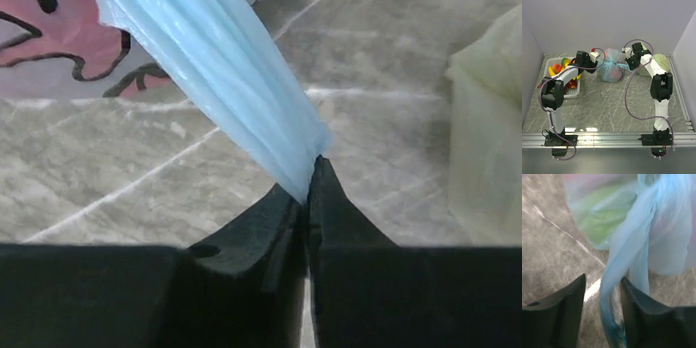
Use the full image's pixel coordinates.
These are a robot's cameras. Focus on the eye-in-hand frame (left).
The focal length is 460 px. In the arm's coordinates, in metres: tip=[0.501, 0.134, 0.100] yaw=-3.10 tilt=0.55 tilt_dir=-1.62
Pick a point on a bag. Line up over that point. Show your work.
Bag: at (30, 10)
Spot straight below the gripper: (309, 95)
Offset right in the picture ≈ -0.065 m
Offset up in the picture ≈ 0.054 m
Picture right, in the arm's axes = (cos(yaw), sin(yaw)) = (cos(-3.10), sin(-3.10)) = (-0.999, -0.042)
Picture up, in the arm's axes = (-sin(yaw), cos(yaw)) = (0.042, -0.999)
Move = offset right × picture right + offset up × picture up = -0.065 × (-0.999, -0.042) + 0.054 × (0.042, -0.999) = (0.067, -0.051) m
New position = tip + move = (0.501, 0.134) + (0.067, -0.051) = (0.568, 0.083) m
Distance to move = √(0.067² + (-0.051)²) = 0.084 m
Lined up already (within 0.02 m)? 0.084 ≥ 0.02, so no
